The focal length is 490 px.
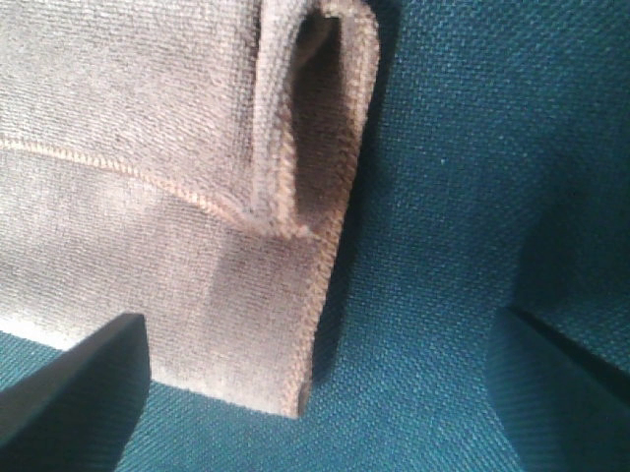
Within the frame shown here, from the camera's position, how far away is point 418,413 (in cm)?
12.4

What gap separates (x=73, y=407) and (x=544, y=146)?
0.333 ft

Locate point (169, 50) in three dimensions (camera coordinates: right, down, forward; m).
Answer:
(-0.033, -0.039, 0.114)

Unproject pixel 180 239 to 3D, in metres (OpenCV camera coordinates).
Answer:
(-0.034, 0.005, 0.125)

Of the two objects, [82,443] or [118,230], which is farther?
[118,230]

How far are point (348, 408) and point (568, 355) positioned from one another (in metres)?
0.06

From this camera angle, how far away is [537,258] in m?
0.11

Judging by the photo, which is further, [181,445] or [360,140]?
[181,445]

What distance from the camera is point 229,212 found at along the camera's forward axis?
0.383ft

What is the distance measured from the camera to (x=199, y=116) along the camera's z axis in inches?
4.51

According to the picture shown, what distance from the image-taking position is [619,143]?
0.10m

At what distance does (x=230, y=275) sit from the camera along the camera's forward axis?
123 mm

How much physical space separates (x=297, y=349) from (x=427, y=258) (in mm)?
39

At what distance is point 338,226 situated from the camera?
4.47 inches

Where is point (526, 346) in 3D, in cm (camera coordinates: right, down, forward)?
(4.3, 2.6, 10.1)

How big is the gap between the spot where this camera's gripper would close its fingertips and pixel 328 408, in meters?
0.02

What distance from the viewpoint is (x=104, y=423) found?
0.319ft

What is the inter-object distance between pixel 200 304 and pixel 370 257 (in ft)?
0.15

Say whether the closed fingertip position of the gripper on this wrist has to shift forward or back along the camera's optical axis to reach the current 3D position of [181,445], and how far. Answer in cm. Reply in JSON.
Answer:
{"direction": "forward", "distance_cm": 2.8}

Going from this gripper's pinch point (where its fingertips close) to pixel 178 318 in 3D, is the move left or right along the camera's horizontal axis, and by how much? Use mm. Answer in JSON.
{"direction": "left", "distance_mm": 36}

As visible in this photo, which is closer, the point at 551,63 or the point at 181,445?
the point at 551,63

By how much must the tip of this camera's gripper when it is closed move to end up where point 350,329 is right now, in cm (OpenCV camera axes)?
(0.9, -0.3, 0.3)

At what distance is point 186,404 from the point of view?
14.5 cm

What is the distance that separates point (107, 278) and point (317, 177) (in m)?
0.07

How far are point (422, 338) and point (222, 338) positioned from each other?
50 mm
